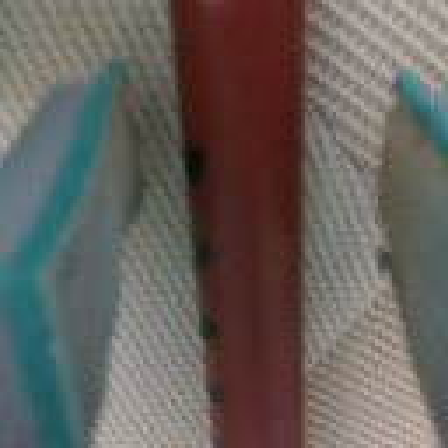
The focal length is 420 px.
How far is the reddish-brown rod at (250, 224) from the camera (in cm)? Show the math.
Real span ≈ 2.0 cm
Edges: (194, 224), (299, 224)
Span in the image = 299 - 194 = 105 px
Distance from the camera = focal length × real span / span in the image = 420 × 2.0 / 105 = 8.0 cm
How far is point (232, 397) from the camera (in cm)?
9.1
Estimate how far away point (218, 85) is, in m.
0.07
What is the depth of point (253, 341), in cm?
8.2
